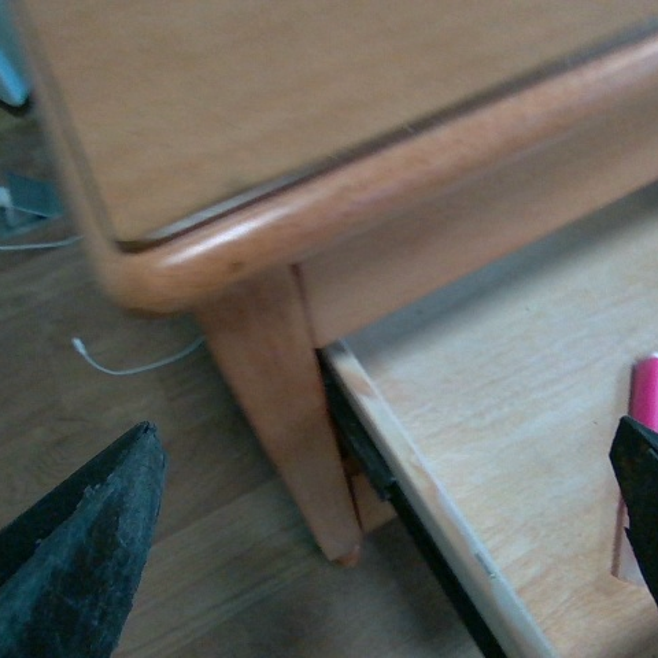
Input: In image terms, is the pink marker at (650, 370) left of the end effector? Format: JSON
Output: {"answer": false}
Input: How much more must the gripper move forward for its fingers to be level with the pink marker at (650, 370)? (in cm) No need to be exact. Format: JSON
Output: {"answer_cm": 19}
